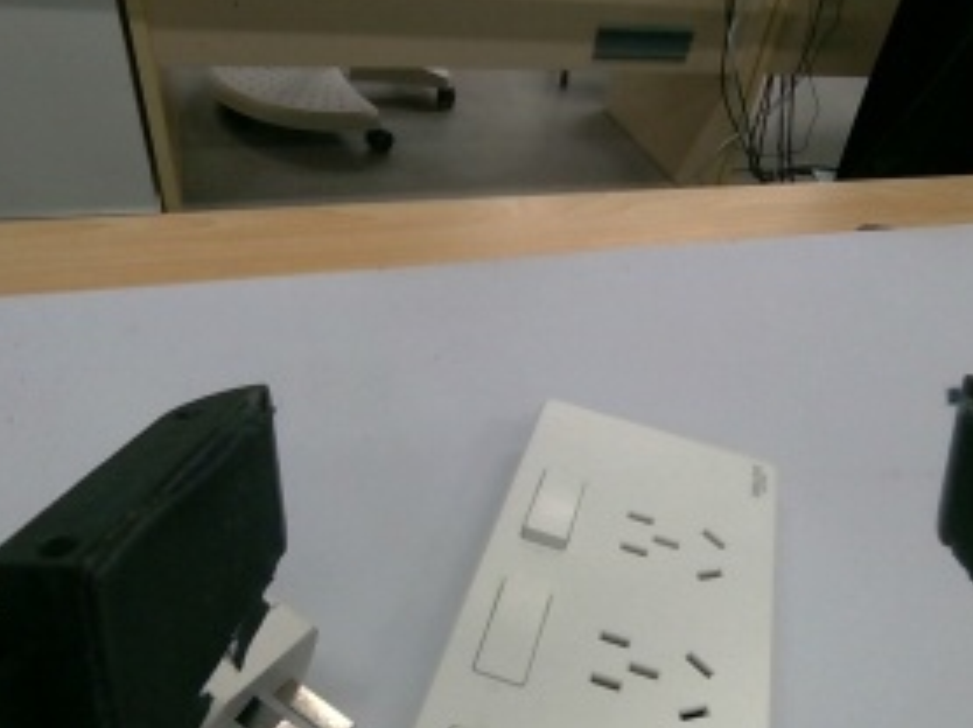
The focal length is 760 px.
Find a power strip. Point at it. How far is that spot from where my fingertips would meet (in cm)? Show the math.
Where the fingertips would meet: pixel (597, 421), depth ≈ 11.4 cm
Power strip: pixel (614, 624), depth ≈ 20.7 cm
Forward = object depth − fingertip depth = 20.7 − 11.4 = 9.3 cm
Right of the fingertips ≈ 1.3 cm
Down from the fingertips ≈ 6.2 cm
Straight-line distance = √(forward² + right² + down²) = √(9.3² + 1.3² + 6.2²) = 11.3 cm
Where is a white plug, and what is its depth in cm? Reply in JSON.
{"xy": [264, 715], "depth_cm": 17.2}
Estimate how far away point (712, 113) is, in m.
1.723
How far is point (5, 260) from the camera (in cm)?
35.4
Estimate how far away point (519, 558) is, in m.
0.220
